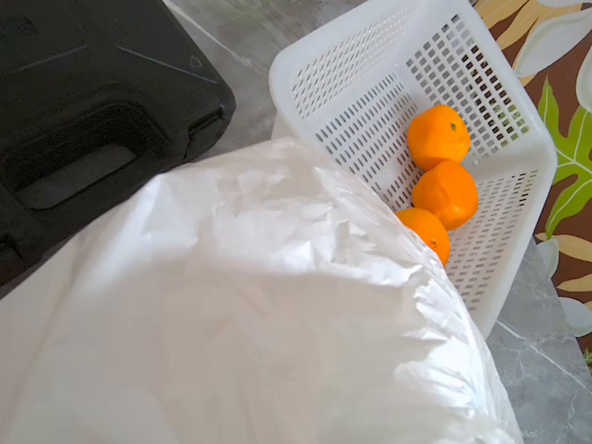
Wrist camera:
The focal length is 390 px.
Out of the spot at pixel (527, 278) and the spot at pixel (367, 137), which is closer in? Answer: spot at pixel (367, 137)
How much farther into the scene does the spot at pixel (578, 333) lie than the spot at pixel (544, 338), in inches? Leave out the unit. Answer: 3.9
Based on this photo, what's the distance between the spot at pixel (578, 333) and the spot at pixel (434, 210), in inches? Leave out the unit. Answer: 16.9
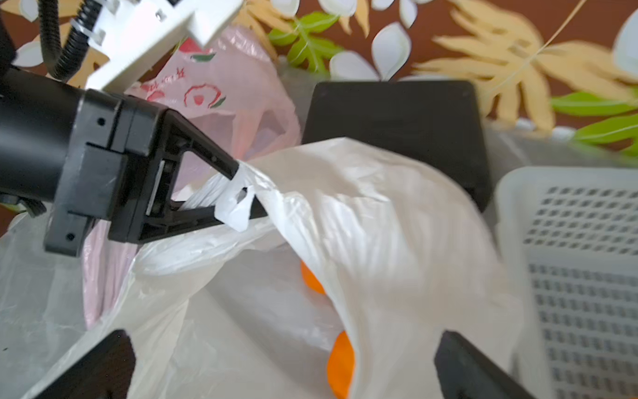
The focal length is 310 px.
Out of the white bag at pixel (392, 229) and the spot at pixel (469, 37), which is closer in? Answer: white bag at pixel (392, 229)
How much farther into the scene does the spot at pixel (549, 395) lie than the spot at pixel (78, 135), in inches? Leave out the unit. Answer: 5.0
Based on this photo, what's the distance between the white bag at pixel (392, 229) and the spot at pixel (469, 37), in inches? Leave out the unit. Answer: 14.9
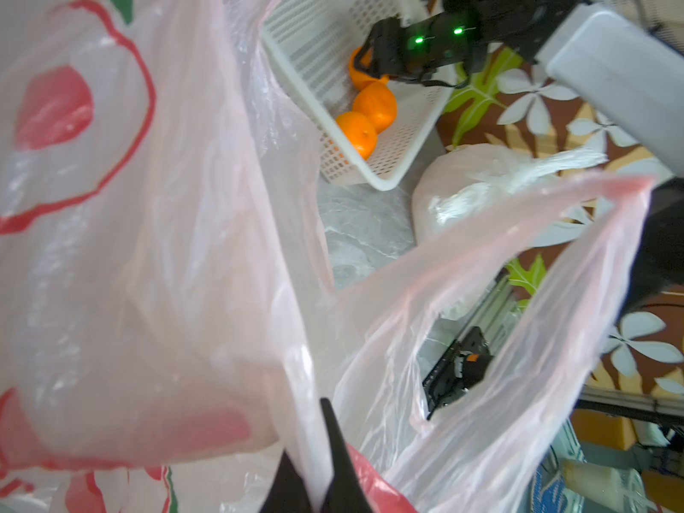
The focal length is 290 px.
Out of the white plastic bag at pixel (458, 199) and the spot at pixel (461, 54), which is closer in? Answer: spot at pixel (461, 54)
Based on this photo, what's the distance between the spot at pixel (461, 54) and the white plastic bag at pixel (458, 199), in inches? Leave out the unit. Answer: 6.6
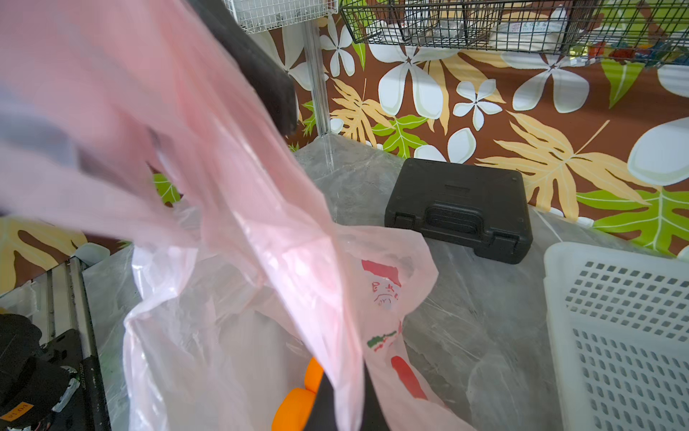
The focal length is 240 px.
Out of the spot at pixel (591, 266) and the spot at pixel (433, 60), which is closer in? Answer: spot at pixel (591, 266)
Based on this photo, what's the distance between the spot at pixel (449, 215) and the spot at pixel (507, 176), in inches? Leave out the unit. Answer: 6.0
